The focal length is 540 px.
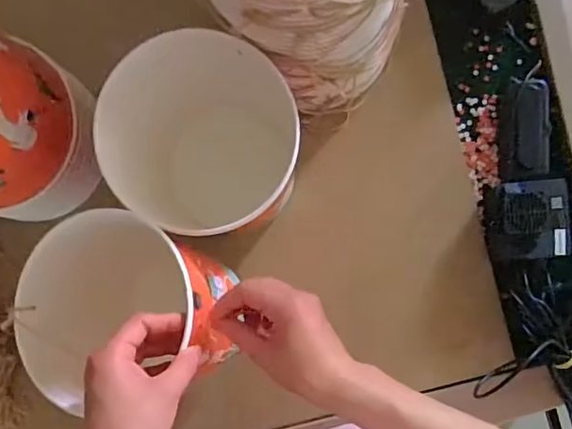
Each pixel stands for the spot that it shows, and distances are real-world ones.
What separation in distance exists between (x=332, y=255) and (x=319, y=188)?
7.3cm

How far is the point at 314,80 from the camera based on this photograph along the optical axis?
19.66 inches

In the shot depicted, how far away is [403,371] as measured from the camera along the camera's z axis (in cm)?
54.7

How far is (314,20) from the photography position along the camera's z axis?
0.41 m

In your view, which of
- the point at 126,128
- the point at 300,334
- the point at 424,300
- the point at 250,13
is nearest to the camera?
the point at 300,334

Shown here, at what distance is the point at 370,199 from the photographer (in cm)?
58.5

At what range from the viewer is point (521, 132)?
1.870 ft

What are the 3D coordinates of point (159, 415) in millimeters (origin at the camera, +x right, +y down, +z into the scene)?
(-85, 136, 360)

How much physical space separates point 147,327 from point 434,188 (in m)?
0.33

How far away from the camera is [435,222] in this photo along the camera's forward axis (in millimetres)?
568

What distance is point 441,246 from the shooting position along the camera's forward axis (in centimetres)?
56.1

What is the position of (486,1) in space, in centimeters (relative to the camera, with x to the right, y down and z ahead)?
(20.9, -21.5, 58.1)

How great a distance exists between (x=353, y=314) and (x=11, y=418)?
0.38 metres

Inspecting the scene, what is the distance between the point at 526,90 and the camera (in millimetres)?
575

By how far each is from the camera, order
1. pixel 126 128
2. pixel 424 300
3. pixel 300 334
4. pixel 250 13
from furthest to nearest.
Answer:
1. pixel 424 300
2. pixel 126 128
3. pixel 250 13
4. pixel 300 334

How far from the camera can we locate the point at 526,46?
0.58 meters

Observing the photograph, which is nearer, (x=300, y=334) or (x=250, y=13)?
(x=300, y=334)

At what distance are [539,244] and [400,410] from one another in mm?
252

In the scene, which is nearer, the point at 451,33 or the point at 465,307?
the point at 465,307

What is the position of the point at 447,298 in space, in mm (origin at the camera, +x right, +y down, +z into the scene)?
(172, 88, 551)

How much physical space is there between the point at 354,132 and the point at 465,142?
12.1 cm

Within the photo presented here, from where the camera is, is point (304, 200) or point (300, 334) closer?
point (300, 334)

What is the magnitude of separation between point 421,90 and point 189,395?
416 millimetres
